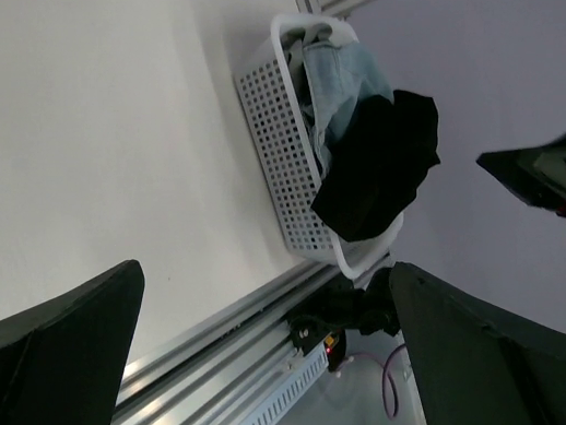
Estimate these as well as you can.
[request] i need the depth for the spot at <39, 269>
A. 15.5 cm
B. 7.1 cm
C. 34.0 cm
[reply] C.
[request] In this picture, how far from the camera is the spot at <141, 203>?
A. 90.9 cm
B. 43.1 cm
[reply] B.
[request] What's the camera's distance to the spot at <179, 282>?
A. 26.0 cm
B. 14.8 cm
C. 45.6 cm
[reply] C.
[request] is the spot at <368, 91> nearer to camera compared to the spot at <108, 220>
A. No
B. Yes
[reply] A.
[request] What is the depth value of the spot at <11, 232>?
A. 32.7 cm
B. 15.0 cm
[reply] A.
[request] What's the camera's distance to the spot at <515, 10>?
A. 67.6 cm
B. 37.3 cm
C. 20.6 cm
D. 11.4 cm
[reply] A.
